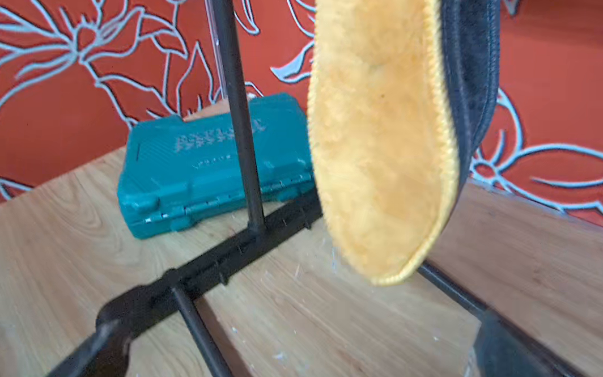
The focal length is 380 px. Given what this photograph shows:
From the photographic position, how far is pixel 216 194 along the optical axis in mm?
431

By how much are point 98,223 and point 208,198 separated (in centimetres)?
14.7

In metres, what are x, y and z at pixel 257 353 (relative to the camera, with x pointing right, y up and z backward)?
(-0.036, -0.120, -0.330)

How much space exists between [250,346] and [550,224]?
322 millimetres

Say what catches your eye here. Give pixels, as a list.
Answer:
- mustard yellow insole (383, 58)

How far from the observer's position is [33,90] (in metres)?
0.540

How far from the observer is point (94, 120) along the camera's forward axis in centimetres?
61.7

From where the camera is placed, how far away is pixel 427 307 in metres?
0.347

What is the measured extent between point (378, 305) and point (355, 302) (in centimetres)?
2.0

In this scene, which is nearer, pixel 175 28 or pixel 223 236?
pixel 223 236

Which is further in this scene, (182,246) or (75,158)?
(75,158)

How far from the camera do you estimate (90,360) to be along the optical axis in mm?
88

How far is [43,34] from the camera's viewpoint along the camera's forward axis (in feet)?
1.708

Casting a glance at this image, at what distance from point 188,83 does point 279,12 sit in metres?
0.225

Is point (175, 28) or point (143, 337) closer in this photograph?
point (143, 337)

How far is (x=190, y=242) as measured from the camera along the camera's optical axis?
1.419ft

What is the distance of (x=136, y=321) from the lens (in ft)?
1.120

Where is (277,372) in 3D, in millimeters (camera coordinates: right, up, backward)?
(-18, -128, -316)
